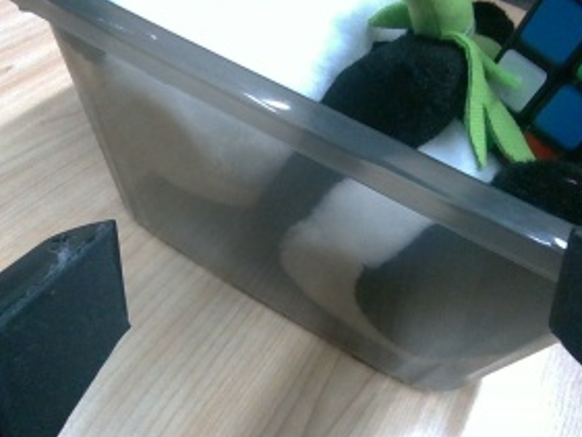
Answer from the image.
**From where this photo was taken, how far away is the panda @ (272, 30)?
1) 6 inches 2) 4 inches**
1

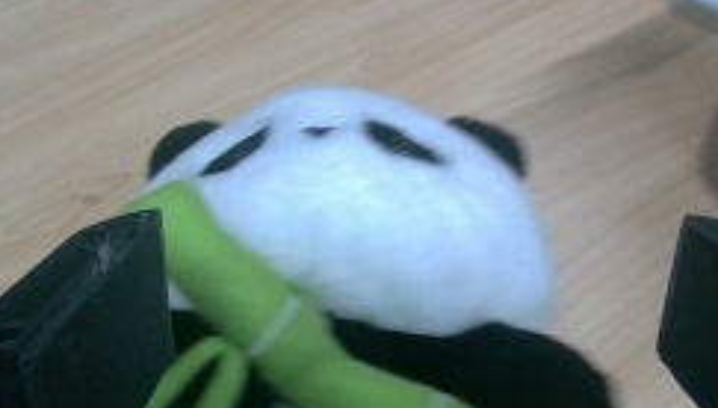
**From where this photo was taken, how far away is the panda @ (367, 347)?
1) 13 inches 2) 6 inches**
2

